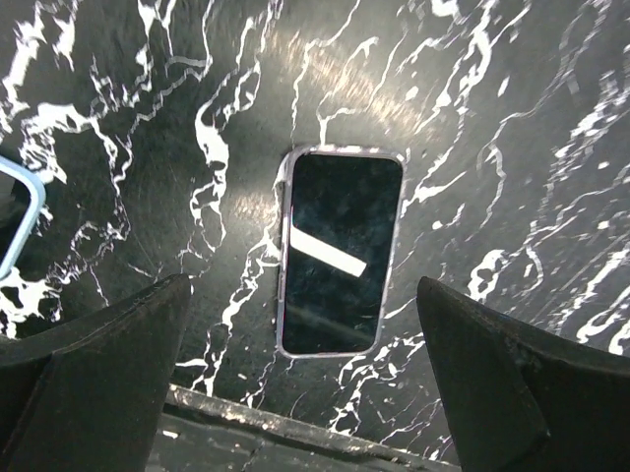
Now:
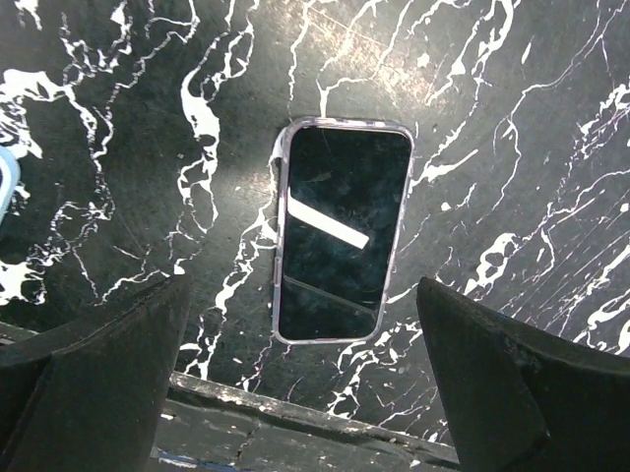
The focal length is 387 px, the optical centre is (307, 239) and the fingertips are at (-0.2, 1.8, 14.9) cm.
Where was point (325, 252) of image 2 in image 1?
[325, 269]
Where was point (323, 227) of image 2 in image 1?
[324, 245]
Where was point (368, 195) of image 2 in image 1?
[365, 214]
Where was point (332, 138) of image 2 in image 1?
[330, 163]
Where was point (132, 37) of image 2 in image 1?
[153, 76]
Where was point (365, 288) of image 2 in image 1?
[364, 303]
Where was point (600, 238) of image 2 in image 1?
[584, 254]
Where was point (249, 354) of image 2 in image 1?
[253, 370]
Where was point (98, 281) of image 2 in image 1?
[112, 298]
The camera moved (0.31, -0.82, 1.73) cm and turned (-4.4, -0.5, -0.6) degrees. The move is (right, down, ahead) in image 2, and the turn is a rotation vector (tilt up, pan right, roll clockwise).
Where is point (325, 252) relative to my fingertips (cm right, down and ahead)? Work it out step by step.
In image 1: (325, 269)
Lens distortion: small
Corrected for the turn = (325, 269) rotated by (4.4, 0.5, 0.6) degrees = (328, 239)
Disparity in y = 239 - 252 = -13 px
Pixels from centre = 239 - 239 = 0 px
Depth = (focal length × move down - pixels from centre × move ahead) / disparity = (387 × (-0.82) - 0 × 1.73) / (-13) = (-317.34 - 0) / (-13) = -317.34 / (-13) = 24.4 cm
Right of the camera = (x - centre x) × depth / focal length = (325 - 307) × 24.4 / 387 = 1.1 cm
Down from the camera = (y - centre y) × depth / focal length = (252 - 239) × 24.4 / 387 = 0.8 cm
From the fingertips = (right, down, depth) - fingertips = (1.1, 0.8, 24.4) - (-0.2, 1.8, 14.9) = (1.3, -1.0, 9.5) cm
Would the fingertips close on that exact spot? no
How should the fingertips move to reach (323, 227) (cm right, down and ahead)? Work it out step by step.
In image 1: (324, 245)
Lens distortion: small
Corrected for the turn = (324, 245) rotated by (4.4, 0.5, 0.6) degrees = (328, 215)
Disparity in y = 215 - 227 = -12 px
Pixels from centre = 215 - 239 = -24 px
Depth = (focal length × move down - pixels from centre × move ahead) / disparity = (387 × (-0.82) - (-24) × 1.73) / (-12) = (-317.34 - (-41.52)) / (-12) = -275.82 / (-12) = 23.0 cm
Right of the camera = (x - centre x) × depth / focal length = (323 - 307) × 23.0 / 387 = 1.0 cm
Down from the camera = (y - centre y) × depth / focal length = (227 - 239) × 23.0 / 387 = -0.7 cm
From the fingertips = (right, down, depth) - fingertips = (1.0, -0.7, 23.0) - (-0.2, 1.8, 14.9) = (1.2, -2.5, 8.1) cm
Would the fingertips close on that exact spot? no
